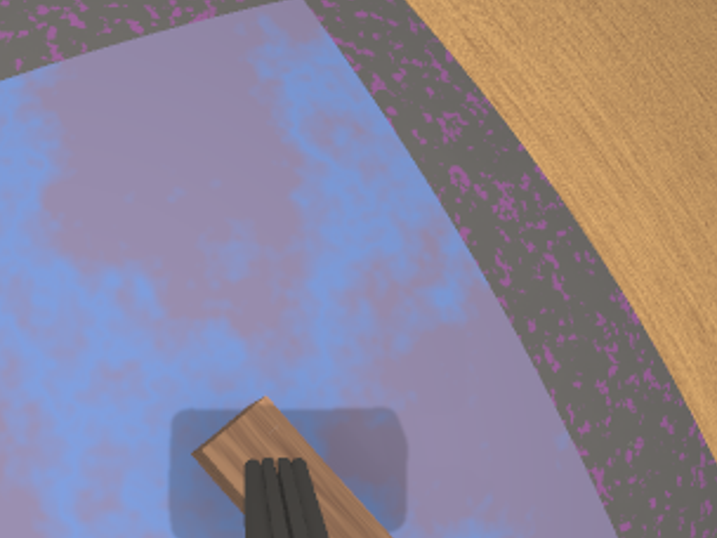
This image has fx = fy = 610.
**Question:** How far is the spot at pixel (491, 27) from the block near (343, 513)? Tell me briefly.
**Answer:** My estimate is 1332 mm.

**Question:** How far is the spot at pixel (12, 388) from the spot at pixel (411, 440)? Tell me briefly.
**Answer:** My estimate is 168 mm.

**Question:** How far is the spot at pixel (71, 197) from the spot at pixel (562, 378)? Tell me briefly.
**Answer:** My estimate is 254 mm.

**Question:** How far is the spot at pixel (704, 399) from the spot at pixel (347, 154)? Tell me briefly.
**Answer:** My estimate is 1232 mm.

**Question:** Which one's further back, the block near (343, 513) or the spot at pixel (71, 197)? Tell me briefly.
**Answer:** The spot at pixel (71, 197).

